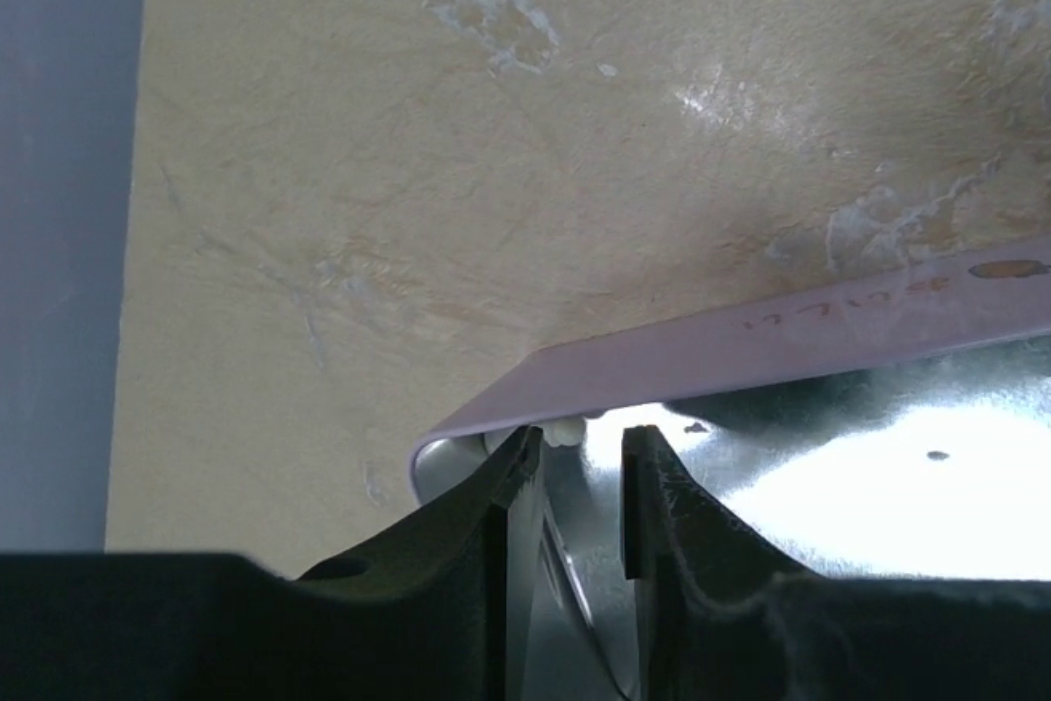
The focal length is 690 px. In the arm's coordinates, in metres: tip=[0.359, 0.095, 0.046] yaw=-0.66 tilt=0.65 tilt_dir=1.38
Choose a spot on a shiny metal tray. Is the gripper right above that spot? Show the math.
Shiny metal tray: at (1039, 433)
Where the gripper would land: (634, 395)
Gap right in the picture ≈ 0.092 m
Gap up in the picture ≈ 0.003 m
Picture right, in the arm's axes = (cos(yaw), sin(yaw)) = (cos(-0.66), sin(-0.66)) = (0.790, -0.613)
Picture up, in the arm's axes = (-sin(yaw), cos(yaw)) = (0.613, 0.790)
Move = gap right × picture right + gap up × picture up = 0.092 × (0.790, -0.613) + 0.003 × (0.613, 0.790) = (0.075, -0.054) m
New position = tip + move = (0.359, 0.095) + (0.075, -0.054) = (0.434, 0.041) m
Length of the move = √(0.075² + (-0.054)²) = 0.092 m
Lined up (within 0.02 m)? 0.092 ≥ 0.02, so no
